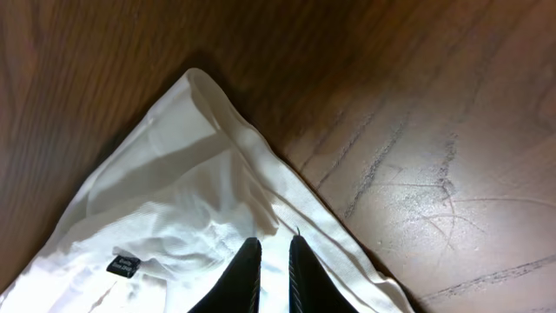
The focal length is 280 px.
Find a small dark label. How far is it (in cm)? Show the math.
Pixel: (124, 263)
Opposite edges: (112, 261), (136, 270)
Apparent size = √((136 - 112)² + (270 - 261)²) = 26 px
True size ≈ 1.5 cm
Depth = focal length × true size / apparent size = 280 × 1.5 / 26 = 16.2 cm
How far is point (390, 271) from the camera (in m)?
0.135
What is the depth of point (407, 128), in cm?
10.7
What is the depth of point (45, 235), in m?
0.199
